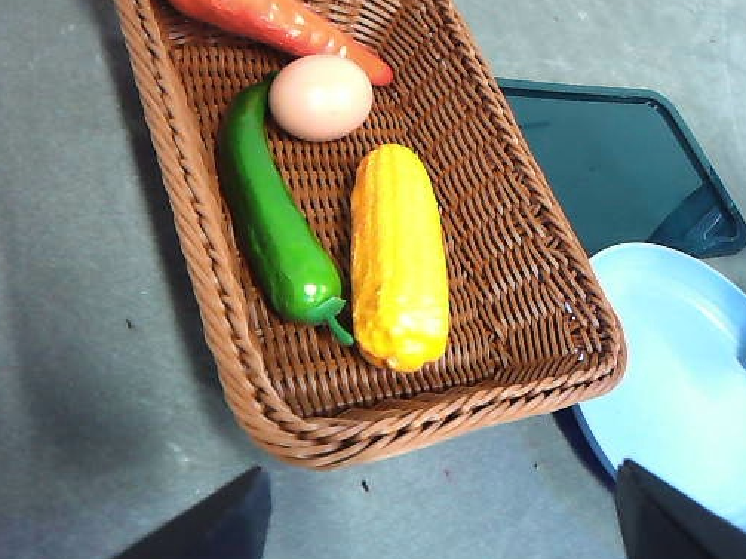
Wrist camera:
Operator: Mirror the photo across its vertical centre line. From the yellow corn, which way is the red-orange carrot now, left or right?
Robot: Right.
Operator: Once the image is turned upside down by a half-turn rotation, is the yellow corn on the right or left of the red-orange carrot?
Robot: Left.
